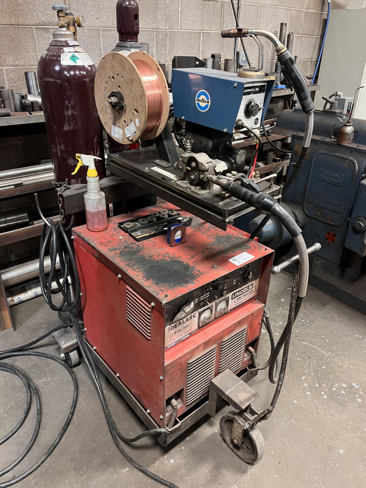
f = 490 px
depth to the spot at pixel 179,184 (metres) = 1.59
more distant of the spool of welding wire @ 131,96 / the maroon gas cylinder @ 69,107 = maroon gas cylinder
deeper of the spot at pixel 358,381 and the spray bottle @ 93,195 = spot at pixel 358,381
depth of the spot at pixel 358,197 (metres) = 2.31
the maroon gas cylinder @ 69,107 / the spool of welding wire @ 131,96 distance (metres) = 0.35
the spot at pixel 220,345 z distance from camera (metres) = 1.73
